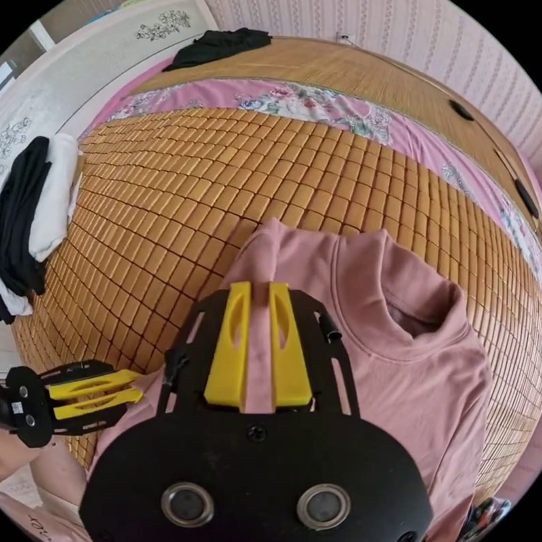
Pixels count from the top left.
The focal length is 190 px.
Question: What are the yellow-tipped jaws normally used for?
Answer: They are used to grip and pick up objects.

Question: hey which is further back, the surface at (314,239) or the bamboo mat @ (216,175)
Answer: Depth comparison of the surface at (314,239) and the bamboo mat @ (216,175): the farther is the bamboo mat @ (216,175).

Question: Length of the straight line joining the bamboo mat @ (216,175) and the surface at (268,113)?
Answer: The vector from the bamboo mat @ (216,175) to the surface at (268,113) has a length of 7.4 inches.

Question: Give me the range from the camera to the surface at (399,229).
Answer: The surface at (399,229) is at a depth of 8.4 inches.

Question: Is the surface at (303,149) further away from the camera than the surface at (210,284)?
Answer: yes

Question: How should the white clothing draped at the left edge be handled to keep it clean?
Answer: Hold it gently with clean grippers and keep it from dragging on the floor.

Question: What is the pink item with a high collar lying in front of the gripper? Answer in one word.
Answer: Shirt

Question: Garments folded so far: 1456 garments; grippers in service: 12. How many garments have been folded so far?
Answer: So far, 1456 garments have been folded.

